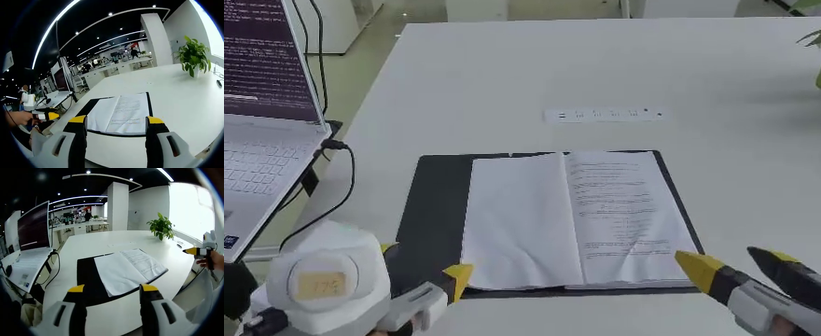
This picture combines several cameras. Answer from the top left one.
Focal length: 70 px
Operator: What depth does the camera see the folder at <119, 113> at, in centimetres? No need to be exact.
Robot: Approx. 36 cm.
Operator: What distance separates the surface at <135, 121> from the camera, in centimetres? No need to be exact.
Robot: Approx. 28 cm.
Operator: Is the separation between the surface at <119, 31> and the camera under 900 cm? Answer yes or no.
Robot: Yes.
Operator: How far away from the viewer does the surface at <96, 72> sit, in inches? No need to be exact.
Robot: Approx. 110 in.
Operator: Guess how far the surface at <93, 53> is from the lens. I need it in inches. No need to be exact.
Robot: Approx. 215 in.
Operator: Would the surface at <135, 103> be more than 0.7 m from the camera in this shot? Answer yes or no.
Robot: No.
